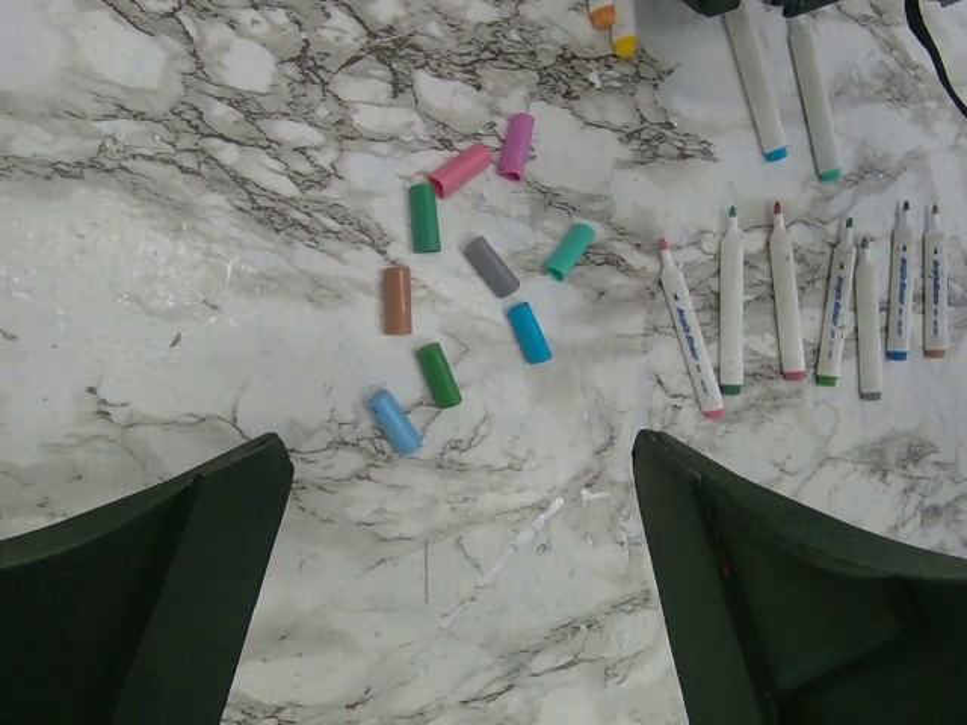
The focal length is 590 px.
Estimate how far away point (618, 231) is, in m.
0.32
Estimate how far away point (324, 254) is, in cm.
26.2
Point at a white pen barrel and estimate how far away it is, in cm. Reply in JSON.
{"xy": [801, 37], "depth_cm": 36.1}
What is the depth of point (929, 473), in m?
0.46
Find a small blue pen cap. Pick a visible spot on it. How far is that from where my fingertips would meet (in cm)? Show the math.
Where the fingertips would meet: pixel (460, 444), depth ≈ 14.9 cm
Small blue pen cap: pixel (395, 423), depth ≈ 27.3 cm
Forward = object depth - fingertip depth = 27.3 - 14.9 = 12.4 cm
Right of the fingertips ≈ -3.6 cm
Down from the fingertips ≈ 0.6 cm
Straight-line distance = √(forward² + right² + down²) = √(12.4² + (-3.6)² + 0.6²) = 12.9 cm
